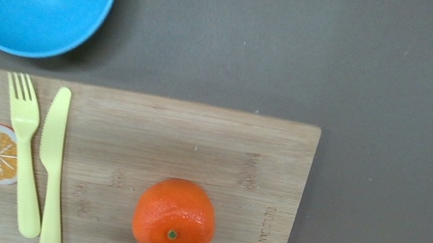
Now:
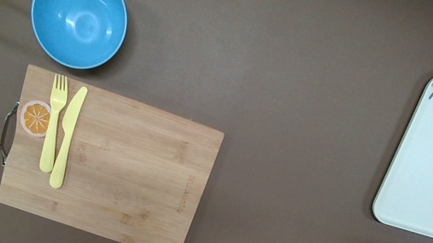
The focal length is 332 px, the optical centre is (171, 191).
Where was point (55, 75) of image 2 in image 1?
[10, 75]
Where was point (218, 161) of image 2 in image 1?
[310, 175]
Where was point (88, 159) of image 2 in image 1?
[94, 206]
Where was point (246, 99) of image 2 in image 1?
[354, 59]
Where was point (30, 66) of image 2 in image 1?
out of view
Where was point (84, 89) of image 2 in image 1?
[64, 91]
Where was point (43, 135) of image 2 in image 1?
[13, 180]
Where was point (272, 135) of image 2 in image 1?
[404, 116]
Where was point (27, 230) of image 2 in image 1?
out of view
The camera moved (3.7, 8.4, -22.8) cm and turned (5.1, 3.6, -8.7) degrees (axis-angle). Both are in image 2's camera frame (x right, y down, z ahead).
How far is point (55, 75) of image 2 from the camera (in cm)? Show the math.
Same point in image 1: (10, 75)
Lens distortion: small
With the camera's turn undone = (10, 75) rotated by (-5.1, -3.6, 8.7) degrees = (6, 80)
Parallax in x = 6 - 55 = -49 px
Pixels from centre = 6 - 171 = -165 px
Depth = (focal length * move right - pixels from centre * move ahead) / parallax = (332 * 3.7 - (-165) * (-22.8)) / (-49) = (1228.4 - 3762) / (-49) = -2533.6 / (-49) = 51.7 cm
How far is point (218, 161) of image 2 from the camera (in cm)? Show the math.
Same point in image 1: (310, 175)
Lens distortion: small
With the camera's turn undone = (310, 175) rotated by (-5.1, -3.6, 8.7) degrees = (285, 224)
Parallax in x = 285 - 218 = 67 px
Pixels from centre = 285 - 171 = 114 px
Depth = (focal length * move right - pixels from centre * move ahead) / parallax = (332 * 3.7 - 114 * (-22.8)) / 67 = (1228.4 - (-2599.2)) / 67 = 3827.6 / 67 = 57.1 cm
